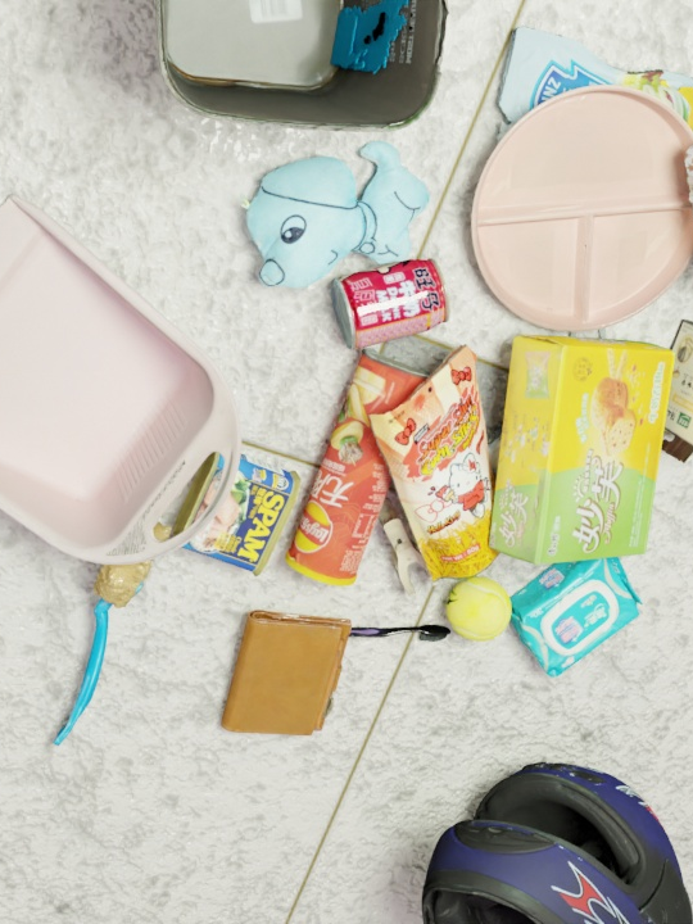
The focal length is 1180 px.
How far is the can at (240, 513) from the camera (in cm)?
107.7
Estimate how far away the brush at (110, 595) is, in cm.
107.3
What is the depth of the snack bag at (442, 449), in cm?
109.7
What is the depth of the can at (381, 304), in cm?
105.4
